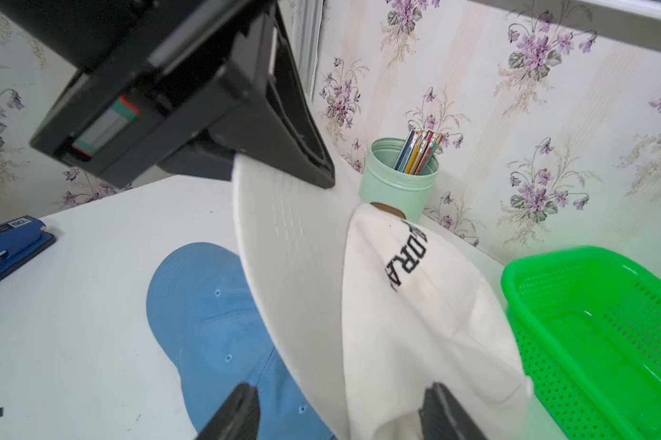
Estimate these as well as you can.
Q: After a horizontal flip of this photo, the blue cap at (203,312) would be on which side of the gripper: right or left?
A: Right.
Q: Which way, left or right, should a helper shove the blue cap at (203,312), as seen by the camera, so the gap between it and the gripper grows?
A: Left.
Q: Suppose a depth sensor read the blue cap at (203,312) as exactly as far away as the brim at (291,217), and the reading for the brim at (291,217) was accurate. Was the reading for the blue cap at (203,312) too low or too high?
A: Too low.
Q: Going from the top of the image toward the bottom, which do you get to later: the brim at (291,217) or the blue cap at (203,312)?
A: The blue cap.
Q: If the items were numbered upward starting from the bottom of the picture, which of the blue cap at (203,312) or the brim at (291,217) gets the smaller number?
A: The blue cap.
